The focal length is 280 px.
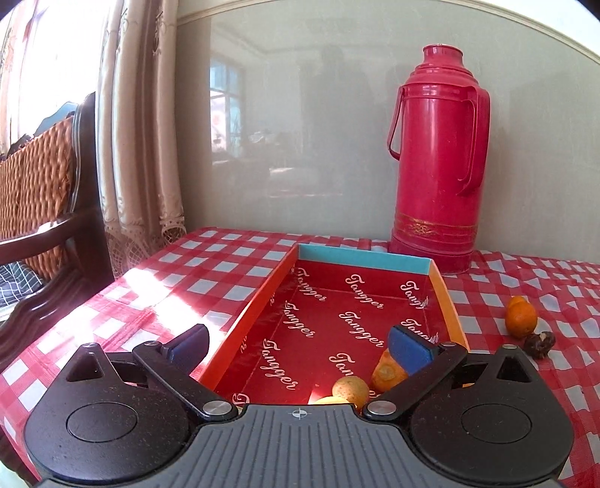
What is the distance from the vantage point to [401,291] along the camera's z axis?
1.080ft

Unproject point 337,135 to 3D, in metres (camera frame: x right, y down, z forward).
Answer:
(0.073, -0.243, 0.510)

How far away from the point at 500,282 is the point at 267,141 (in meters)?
0.514

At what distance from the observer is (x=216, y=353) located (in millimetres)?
164

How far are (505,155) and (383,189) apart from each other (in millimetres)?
280

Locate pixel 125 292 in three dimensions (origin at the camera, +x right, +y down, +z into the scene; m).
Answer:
(-0.243, 0.046, 0.333)

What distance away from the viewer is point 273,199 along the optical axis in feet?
1.936

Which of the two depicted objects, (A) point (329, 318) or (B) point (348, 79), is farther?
(B) point (348, 79)

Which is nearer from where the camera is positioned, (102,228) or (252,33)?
(252,33)

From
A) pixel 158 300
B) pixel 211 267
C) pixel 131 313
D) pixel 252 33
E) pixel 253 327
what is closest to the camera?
pixel 253 327

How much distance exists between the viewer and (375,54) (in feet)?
1.393

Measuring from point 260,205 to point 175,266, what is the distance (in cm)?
25.5

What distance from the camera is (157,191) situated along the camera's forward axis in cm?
56.5

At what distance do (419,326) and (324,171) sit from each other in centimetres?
37.1

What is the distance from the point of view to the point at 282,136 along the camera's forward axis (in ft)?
1.758

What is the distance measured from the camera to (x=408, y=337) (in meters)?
0.119

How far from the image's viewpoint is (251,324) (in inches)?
8.61
